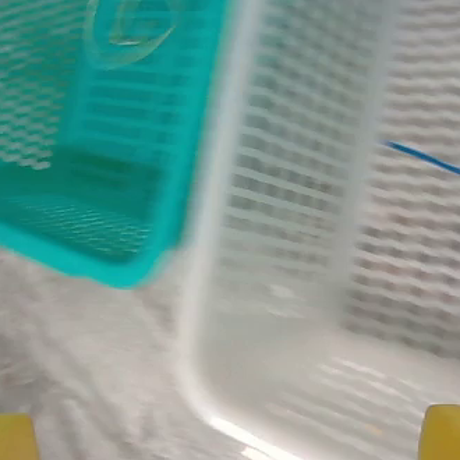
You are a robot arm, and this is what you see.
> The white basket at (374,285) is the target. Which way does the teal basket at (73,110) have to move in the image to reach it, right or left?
right
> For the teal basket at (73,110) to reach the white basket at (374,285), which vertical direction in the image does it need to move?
down
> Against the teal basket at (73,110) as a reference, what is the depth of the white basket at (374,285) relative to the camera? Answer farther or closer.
closer
